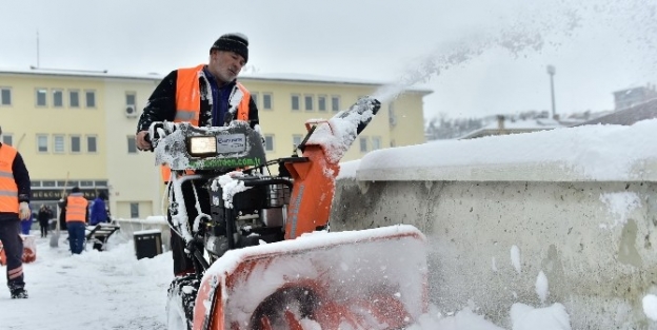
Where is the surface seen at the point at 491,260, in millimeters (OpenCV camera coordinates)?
(709, 418, 2471)

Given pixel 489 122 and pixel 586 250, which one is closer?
pixel 586 250

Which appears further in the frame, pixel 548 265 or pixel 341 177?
pixel 341 177

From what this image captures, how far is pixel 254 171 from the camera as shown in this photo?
318 centimetres

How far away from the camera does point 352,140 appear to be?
9.01ft

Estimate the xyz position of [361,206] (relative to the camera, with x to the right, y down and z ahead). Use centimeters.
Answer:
(22, 27, 377)

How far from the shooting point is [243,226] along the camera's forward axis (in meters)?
2.72

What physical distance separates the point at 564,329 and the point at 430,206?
1022 mm

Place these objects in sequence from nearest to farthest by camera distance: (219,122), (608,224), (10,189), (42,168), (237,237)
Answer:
1. (608,224)
2. (237,237)
3. (219,122)
4. (10,189)
5. (42,168)

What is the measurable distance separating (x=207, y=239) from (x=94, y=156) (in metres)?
35.2

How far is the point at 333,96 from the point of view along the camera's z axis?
38562 mm

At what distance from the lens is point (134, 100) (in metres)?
36.1

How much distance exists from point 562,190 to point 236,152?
1594 mm

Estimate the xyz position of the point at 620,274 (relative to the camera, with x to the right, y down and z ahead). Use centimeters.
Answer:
(96, 36, 187)

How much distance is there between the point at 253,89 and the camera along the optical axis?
37625 millimetres

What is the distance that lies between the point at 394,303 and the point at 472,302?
0.43 m

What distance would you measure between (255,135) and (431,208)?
993 millimetres

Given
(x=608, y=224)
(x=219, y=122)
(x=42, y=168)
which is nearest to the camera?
(x=608, y=224)

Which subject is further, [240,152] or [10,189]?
[10,189]

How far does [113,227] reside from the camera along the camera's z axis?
14.9 meters

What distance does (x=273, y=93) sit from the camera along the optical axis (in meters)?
38.2

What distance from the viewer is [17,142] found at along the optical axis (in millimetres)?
34344

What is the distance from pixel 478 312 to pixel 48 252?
1349 cm
